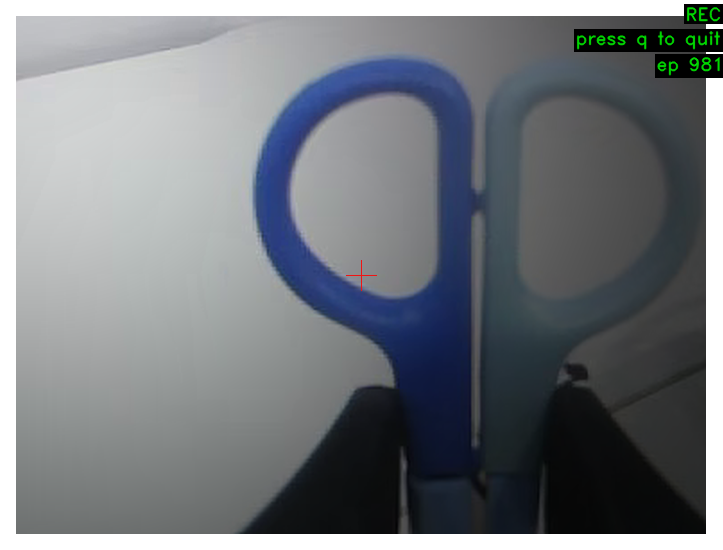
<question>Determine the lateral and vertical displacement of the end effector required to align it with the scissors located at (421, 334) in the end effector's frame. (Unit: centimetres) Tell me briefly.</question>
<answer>0.7 cm left and 2.0 cm up, then it's aligned.</answer>
